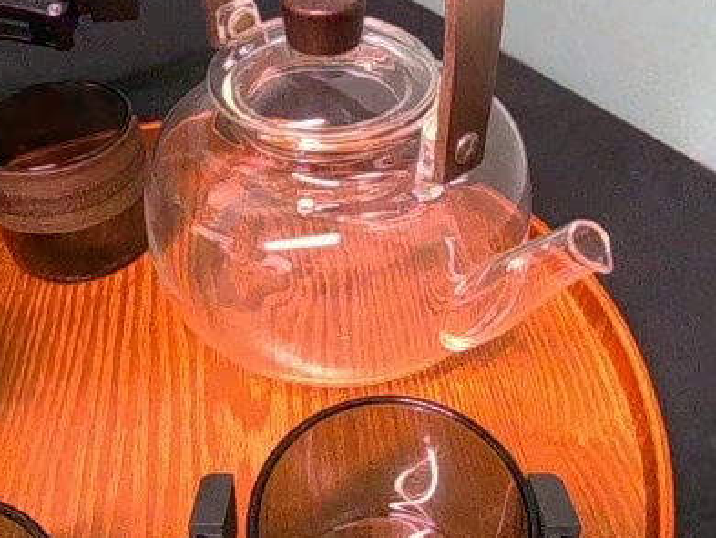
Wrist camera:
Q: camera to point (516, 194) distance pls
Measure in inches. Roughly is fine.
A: Around 10 in
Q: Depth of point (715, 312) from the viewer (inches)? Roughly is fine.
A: Around 11 in
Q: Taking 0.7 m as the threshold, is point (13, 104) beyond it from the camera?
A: No
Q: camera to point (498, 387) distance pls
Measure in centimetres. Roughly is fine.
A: Around 26 cm
